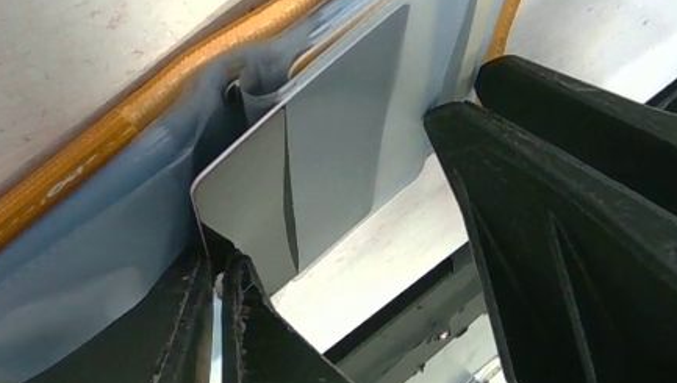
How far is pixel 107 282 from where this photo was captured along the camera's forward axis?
0.429 ft

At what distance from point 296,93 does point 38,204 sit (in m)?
0.054

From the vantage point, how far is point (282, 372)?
8.1cm

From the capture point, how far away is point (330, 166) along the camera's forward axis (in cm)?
16.4

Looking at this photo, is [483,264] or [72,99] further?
[483,264]

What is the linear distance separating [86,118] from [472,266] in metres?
0.308

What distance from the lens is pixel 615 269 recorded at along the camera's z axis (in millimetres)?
160

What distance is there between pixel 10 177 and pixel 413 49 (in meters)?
0.095

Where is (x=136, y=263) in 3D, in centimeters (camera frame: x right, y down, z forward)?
(-4.2, 1.5, 13.5)

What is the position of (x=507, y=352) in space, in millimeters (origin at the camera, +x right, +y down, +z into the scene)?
(44, 43, 187)

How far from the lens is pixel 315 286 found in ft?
0.755

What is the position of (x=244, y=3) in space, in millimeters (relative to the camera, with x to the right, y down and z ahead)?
(-16, -32, 114)

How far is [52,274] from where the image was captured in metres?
0.117

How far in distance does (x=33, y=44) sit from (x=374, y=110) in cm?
9.1

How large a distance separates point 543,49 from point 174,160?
152mm

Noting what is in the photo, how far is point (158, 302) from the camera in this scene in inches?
4.17

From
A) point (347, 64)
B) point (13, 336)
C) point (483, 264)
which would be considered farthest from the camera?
point (483, 264)

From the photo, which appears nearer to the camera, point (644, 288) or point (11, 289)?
point (11, 289)

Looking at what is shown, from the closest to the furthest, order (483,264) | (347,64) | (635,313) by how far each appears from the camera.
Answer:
(347,64)
(635,313)
(483,264)

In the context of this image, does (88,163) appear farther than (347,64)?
No

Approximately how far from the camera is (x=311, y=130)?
0.147m

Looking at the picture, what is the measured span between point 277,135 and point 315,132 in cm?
1.4

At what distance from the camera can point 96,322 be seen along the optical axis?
138mm
